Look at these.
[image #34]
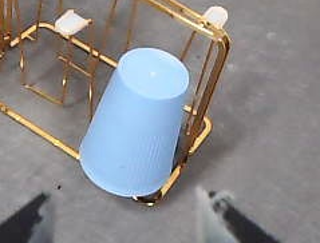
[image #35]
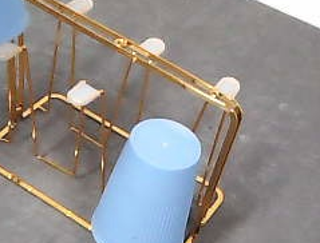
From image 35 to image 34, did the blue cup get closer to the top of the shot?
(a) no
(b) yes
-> (b) yes
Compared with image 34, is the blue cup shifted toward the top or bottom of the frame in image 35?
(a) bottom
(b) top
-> (a) bottom
